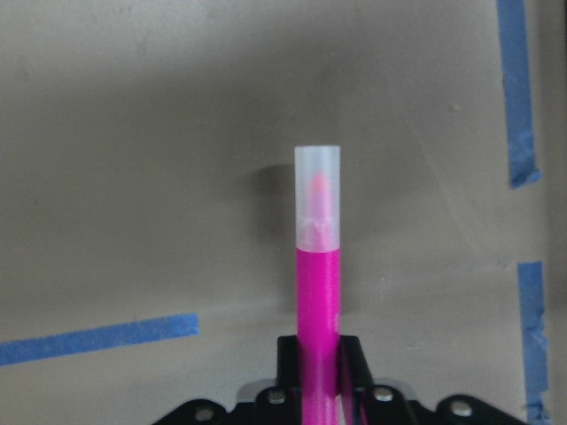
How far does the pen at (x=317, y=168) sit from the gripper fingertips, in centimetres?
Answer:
7.5 cm
